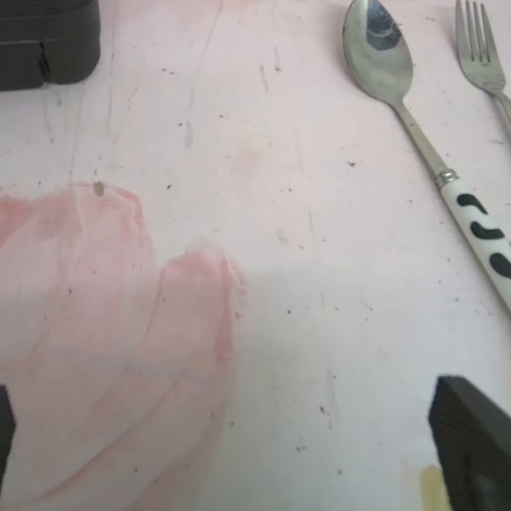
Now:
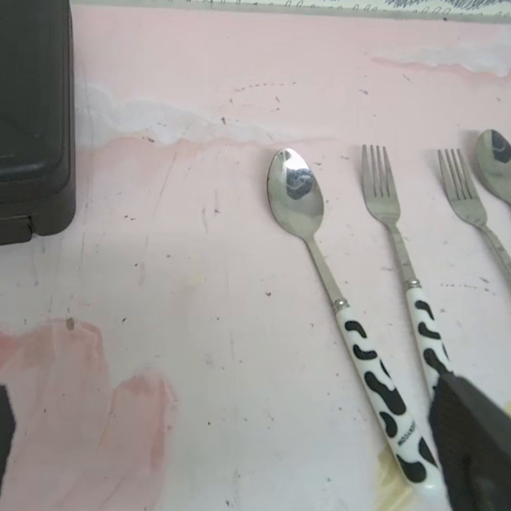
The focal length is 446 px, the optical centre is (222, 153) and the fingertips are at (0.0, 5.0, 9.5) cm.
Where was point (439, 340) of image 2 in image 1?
out of view
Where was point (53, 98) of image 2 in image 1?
out of view
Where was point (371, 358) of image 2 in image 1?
[496, 237]
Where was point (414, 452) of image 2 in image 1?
out of view
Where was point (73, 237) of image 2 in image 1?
[97, 89]
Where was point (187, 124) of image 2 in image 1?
out of view
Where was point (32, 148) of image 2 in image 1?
out of view
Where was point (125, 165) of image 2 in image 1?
[159, 14]
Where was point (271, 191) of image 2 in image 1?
[348, 43]
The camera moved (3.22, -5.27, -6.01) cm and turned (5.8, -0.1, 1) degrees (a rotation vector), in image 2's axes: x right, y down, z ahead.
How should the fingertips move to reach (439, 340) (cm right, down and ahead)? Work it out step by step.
In image 1: out of view, so can't triangulate
Estimated depth ≈ 24.1 cm
Right of the camera ≈ 11.7 cm
Down from the camera ≈ 9.5 cm
Offset = (right, down, depth) - fingertips = (11.7, 9.5, 24.1) - (0.0, 5.0, 9.5) = (11.7, 4.5, 14.6) cm
Between the fingers? no
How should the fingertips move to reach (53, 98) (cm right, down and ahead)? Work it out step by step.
In image 1: out of view, so can't triangulate
Estimated depth ≈ 24.7 cm
Right of the camera ≈ -9.4 cm
Down from the camera ≈ -2.9 cm
Offset = (right, down, depth) - fingertips = (-9.4, -2.9, 24.7) - (0.0, 5.0, 9.5) = (-9.4, -7.9, 15.2) cm
Between the fingers? no
